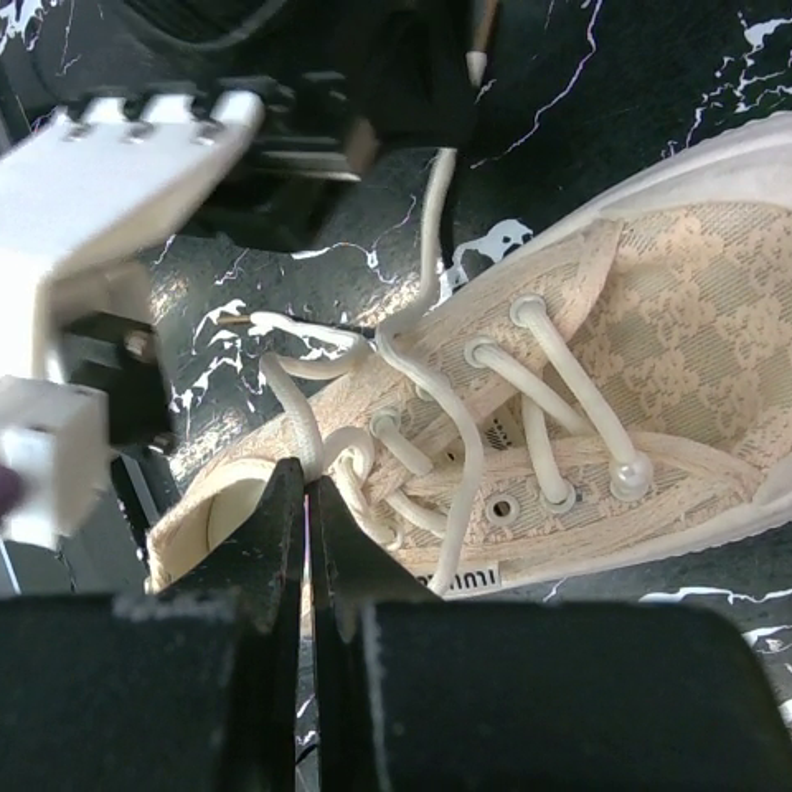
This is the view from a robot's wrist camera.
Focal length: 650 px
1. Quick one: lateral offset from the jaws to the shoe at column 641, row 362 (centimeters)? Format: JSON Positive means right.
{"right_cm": 8.7}
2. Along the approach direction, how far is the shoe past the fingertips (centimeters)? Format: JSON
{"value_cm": 3.5}
